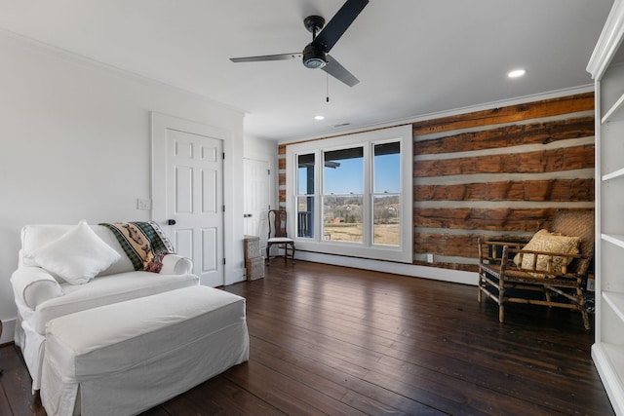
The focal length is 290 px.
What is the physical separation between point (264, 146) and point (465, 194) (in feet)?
12.7

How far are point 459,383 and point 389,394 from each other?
1.62 feet

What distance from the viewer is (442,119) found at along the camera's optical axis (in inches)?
171

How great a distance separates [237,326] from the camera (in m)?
2.06

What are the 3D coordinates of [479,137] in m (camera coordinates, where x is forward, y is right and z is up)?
(4.06, 2.35, 0.99)

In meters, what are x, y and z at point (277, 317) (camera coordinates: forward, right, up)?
(2.95, -0.35, -1.12)

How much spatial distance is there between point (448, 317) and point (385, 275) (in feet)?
5.86

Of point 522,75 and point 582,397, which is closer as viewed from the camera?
point 582,397

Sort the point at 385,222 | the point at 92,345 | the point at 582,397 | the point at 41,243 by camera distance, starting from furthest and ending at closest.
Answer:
the point at 385,222, the point at 41,243, the point at 582,397, the point at 92,345

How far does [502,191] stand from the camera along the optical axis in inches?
153

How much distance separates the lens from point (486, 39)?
2.40 metres

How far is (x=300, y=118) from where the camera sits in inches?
183

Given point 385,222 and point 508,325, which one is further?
point 385,222

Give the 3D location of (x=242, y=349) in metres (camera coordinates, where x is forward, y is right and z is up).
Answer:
(2.09, -0.51, -1.03)

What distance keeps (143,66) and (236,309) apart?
8.54 ft

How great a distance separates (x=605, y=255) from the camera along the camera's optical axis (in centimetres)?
203

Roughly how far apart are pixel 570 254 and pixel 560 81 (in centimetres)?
205

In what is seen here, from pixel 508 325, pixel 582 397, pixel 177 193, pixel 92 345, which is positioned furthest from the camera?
pixel 177 193

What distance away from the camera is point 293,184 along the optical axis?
6.04 metres

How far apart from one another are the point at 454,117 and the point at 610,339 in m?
3.16

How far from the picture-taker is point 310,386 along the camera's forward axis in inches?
71.8

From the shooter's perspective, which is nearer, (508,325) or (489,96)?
(508,325)

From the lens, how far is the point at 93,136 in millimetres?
2854
